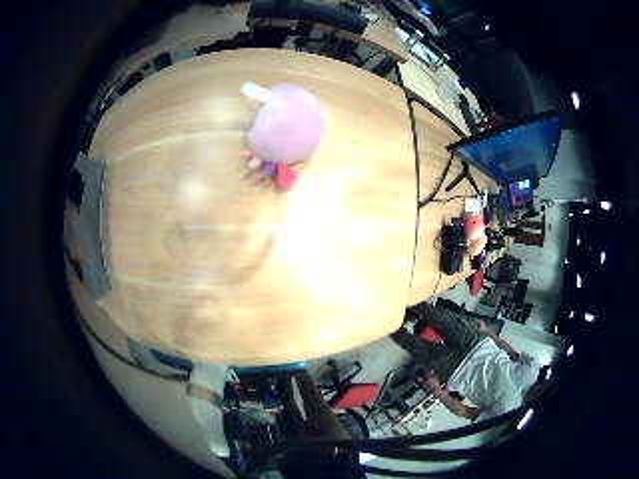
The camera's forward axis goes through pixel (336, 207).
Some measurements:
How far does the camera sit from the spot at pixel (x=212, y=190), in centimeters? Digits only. 20
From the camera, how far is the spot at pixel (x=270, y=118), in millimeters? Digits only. 155
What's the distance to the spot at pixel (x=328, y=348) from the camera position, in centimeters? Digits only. 29
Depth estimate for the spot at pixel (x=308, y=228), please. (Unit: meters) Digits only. 0.27
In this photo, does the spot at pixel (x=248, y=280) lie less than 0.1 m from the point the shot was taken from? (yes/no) no
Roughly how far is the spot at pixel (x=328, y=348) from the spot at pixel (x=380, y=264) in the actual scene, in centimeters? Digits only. 24
